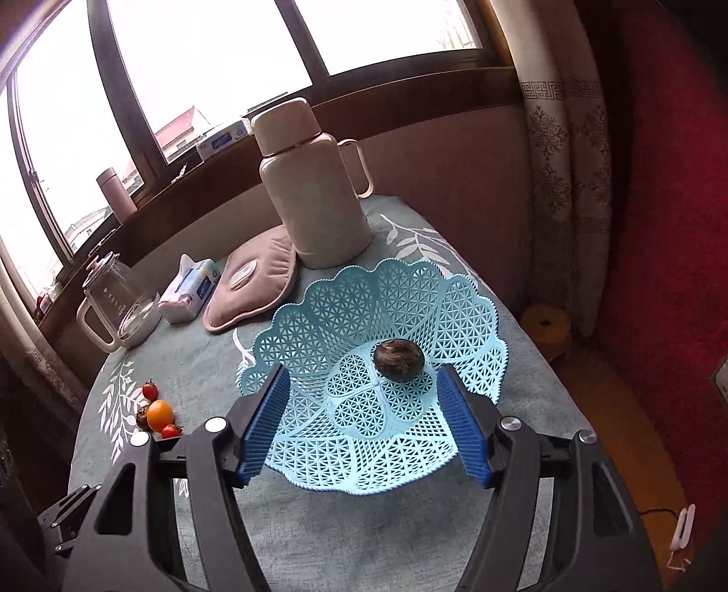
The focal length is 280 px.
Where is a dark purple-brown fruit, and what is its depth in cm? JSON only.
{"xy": [398, 358], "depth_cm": 22.2}
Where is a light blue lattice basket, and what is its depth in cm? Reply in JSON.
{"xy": [357, 432], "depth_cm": 21.4}
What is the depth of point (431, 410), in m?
0.209
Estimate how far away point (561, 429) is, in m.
0.150
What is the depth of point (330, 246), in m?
0.401
